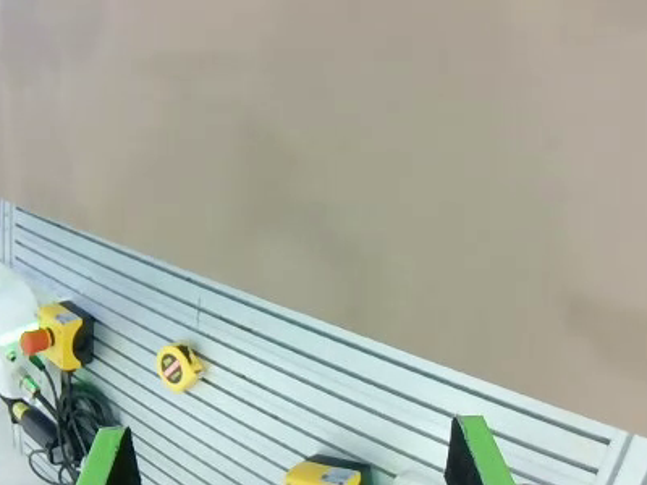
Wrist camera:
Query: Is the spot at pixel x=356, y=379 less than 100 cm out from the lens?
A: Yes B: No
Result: A
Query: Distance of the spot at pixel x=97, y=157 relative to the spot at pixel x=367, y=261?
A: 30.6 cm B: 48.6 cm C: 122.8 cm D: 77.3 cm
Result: A
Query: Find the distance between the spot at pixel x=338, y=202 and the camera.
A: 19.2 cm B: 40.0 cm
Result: B
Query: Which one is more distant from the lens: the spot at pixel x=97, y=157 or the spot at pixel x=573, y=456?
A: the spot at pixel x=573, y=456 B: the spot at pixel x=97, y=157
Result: B
